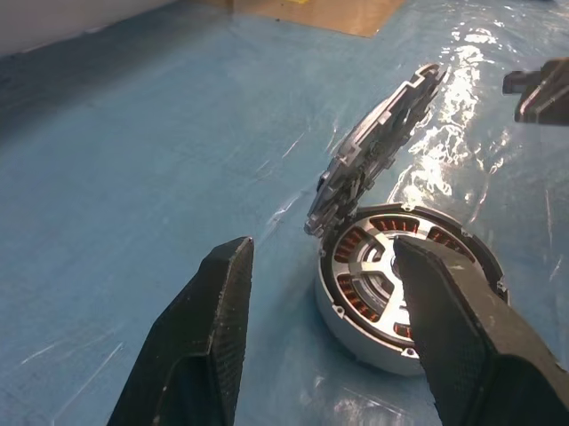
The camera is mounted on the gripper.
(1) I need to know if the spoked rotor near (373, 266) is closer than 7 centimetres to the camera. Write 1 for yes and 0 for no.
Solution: 0
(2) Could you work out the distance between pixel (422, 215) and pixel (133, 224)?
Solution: 18.5 centimetres
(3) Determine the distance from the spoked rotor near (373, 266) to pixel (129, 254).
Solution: 14.8 centimetres
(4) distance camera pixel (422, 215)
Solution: 20.1 centimetres
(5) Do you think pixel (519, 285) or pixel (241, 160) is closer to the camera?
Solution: pixel (519, 285)
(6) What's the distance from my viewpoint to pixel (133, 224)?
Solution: 23.4 centimetres
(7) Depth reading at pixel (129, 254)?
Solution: 21.7 centimetres
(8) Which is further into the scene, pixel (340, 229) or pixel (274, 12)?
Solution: pixel (274, 12)
